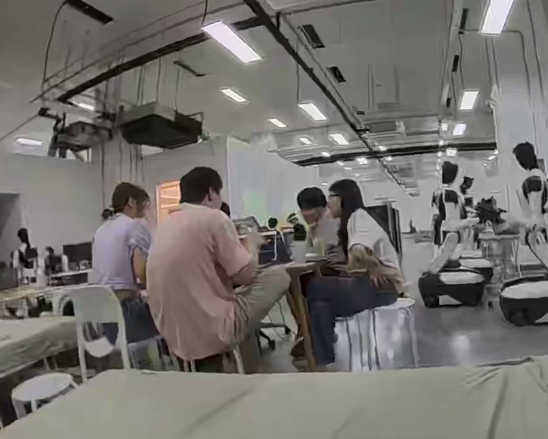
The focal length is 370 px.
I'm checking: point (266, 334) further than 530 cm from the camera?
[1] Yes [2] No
2

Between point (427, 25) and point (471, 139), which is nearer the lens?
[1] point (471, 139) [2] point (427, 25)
2

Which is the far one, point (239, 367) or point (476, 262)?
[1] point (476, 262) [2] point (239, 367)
1

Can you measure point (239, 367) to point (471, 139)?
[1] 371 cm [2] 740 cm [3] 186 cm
2

